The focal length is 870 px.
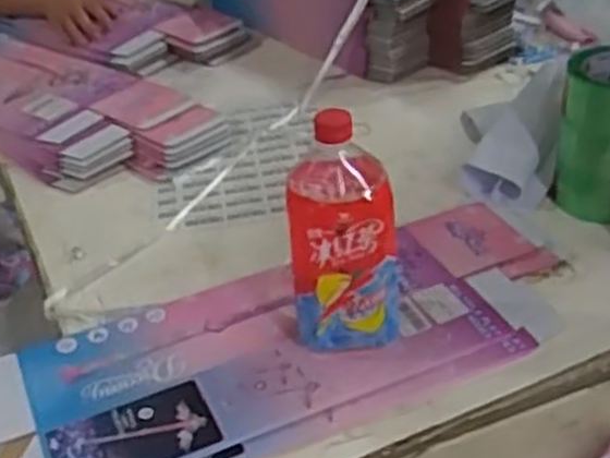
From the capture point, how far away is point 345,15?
1.274 meters

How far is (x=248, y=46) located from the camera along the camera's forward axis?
1.512 m

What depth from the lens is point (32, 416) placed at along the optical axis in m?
0.735

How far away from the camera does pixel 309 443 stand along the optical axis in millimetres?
712

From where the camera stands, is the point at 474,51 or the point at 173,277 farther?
the point at 474,51

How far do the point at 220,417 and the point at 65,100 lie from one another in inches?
26.70

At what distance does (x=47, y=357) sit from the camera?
2.686ft

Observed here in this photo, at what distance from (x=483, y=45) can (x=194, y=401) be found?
761 mm

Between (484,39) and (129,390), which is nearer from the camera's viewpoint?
(129,390)

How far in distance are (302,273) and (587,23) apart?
33.63 inches

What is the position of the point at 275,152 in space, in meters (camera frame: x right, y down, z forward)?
(-0.039, -0.100, 1.151)

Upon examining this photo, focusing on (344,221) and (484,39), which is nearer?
(344,221)

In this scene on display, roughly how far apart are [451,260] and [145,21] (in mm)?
875

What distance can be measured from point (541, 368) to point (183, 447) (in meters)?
0.323

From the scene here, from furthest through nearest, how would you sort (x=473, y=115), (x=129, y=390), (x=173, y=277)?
(x=473, y=115) > (x=173, y=277) > (x=129, y=390)

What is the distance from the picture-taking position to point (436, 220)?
946 mm

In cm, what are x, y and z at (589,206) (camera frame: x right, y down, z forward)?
(32.4, -2.5, 98.1)

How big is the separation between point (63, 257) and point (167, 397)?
0.304 metres

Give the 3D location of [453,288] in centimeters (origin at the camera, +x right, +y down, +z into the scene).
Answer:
(14.6, 5.9, 84.7)

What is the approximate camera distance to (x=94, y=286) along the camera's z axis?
0.936m

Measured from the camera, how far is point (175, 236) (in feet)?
3.313

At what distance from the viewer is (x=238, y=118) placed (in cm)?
125.9

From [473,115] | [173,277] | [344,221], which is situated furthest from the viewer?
[473,115]
